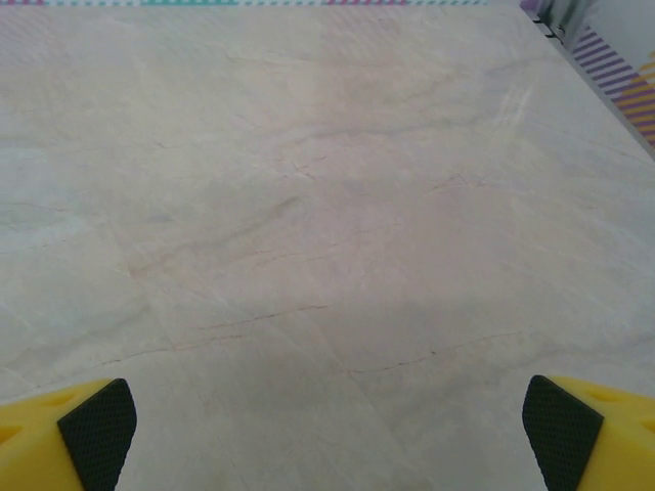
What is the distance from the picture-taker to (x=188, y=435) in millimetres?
154

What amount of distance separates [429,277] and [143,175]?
0.558ft

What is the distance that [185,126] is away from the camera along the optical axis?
0.259 m

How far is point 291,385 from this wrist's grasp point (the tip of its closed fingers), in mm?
79

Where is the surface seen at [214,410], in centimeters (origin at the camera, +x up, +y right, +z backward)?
(-6.5, -4.3, -15.9)

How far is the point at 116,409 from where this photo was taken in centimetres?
8.6

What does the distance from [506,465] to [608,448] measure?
0.334ft

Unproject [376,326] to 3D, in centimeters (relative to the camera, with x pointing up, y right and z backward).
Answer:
(-3.7, 2.4, -18.4)

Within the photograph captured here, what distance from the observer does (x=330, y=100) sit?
0.929 ft

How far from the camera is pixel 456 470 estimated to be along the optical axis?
0.151m

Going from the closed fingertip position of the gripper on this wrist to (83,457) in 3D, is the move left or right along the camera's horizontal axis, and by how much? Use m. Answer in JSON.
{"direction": "left", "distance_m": 0.047}

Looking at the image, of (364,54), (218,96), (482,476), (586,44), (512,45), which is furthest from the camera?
(586,44)

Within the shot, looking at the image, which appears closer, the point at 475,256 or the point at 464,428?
the point at 464,428

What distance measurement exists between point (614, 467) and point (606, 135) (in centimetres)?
28.5

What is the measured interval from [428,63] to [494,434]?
27.4 cm

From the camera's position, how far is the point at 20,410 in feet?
0.242

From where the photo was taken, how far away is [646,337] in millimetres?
188

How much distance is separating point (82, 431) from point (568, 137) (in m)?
0.313

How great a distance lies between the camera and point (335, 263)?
0.668 feet

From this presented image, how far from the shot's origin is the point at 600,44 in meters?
0.396

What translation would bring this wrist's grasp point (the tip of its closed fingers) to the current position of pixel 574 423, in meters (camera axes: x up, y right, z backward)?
(0.002, 0.046, 0.017)

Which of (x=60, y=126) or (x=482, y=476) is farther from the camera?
(x=60, y=126)

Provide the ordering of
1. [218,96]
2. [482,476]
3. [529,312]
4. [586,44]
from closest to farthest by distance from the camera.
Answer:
[482,476], [529,312], [218,96], [586,44]

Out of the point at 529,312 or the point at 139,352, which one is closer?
the point at 139,352

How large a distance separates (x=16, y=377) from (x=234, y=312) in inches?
3.56

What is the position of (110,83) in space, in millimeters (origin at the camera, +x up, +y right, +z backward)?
(116, -151, -283)

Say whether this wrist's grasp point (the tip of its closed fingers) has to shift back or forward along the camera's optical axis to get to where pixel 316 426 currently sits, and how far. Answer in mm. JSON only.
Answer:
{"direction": "forward", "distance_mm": 65}
